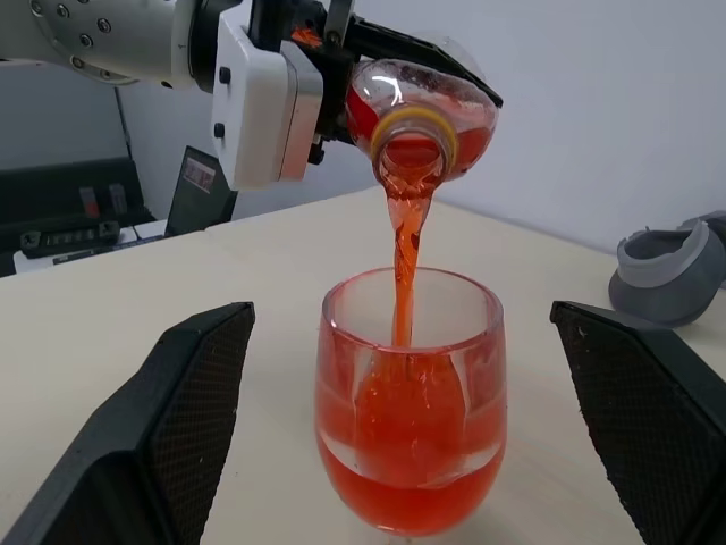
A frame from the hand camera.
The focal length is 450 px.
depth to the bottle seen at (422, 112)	16.2 cm
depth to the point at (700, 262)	41.0 cm
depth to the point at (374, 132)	16.3 cm
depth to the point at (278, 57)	14.3 cm
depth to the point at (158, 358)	6.9 cm
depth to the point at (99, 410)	6.2 cm
